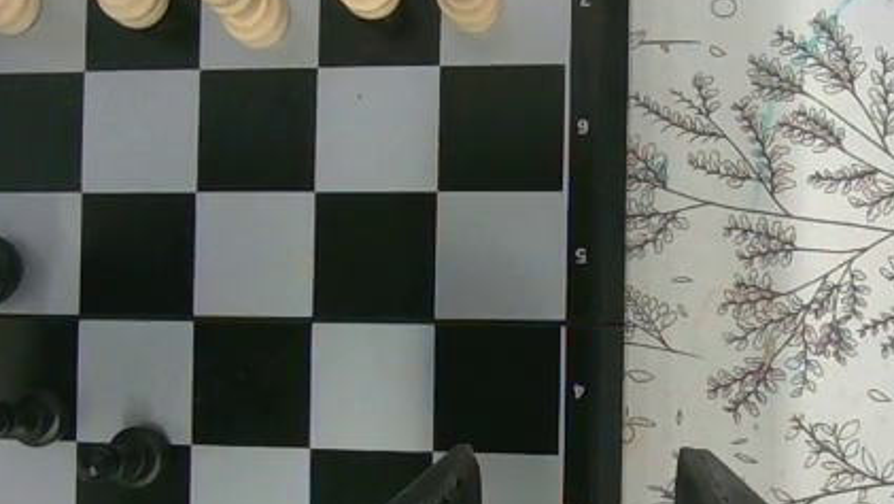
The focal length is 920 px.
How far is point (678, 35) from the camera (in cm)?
24.1
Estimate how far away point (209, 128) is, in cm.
23.5
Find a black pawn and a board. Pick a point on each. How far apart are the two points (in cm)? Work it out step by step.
Black pawn: at (122, 462), depth ≈ 22.4 cm
Board: at (302, 213), depth ≈ 23.3 cm
Offset across the image ≈ 7.5 cm
Depth offset = 23.3 - 22.4 = 0.9 cm
Total distance = √(offset across the image² + depth offset²) = √(7.5² + 0.9²) = 7.6 cm
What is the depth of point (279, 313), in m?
0.23
